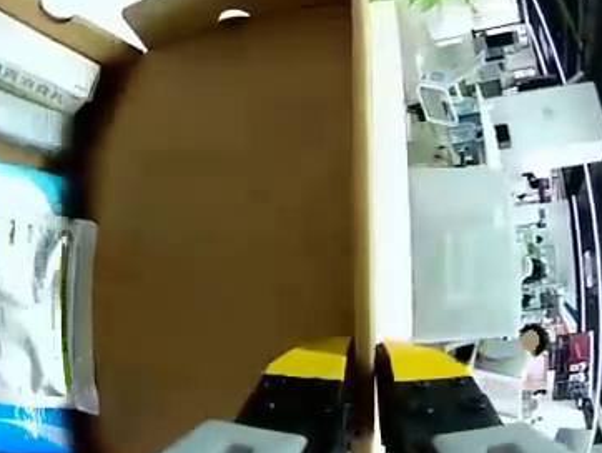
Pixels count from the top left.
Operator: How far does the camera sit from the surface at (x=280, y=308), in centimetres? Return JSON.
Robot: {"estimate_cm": 14.0}
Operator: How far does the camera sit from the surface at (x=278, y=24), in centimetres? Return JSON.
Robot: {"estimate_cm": 16.7}
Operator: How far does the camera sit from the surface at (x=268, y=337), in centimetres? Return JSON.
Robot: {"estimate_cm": 14.0}
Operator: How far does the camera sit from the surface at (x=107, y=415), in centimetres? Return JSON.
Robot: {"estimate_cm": 16.2}
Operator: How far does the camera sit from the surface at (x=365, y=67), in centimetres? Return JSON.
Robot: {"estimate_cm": 10.8}
